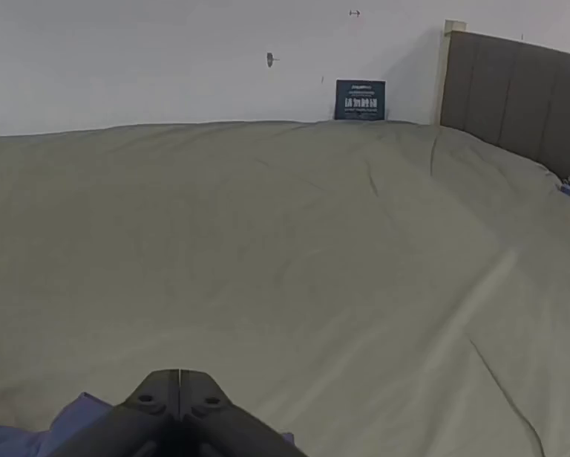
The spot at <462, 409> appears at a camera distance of 0.375 m.
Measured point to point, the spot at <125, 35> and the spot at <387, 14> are 0.815 m apart.
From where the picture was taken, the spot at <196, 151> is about 0.915 m away.
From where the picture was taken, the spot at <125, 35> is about 1.051 m away.
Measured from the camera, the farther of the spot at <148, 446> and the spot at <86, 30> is the spot at <86, 30>.
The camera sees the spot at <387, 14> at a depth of 1.222 m.
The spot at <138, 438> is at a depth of 0.074 m.
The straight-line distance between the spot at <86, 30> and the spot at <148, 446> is 1.233 m.
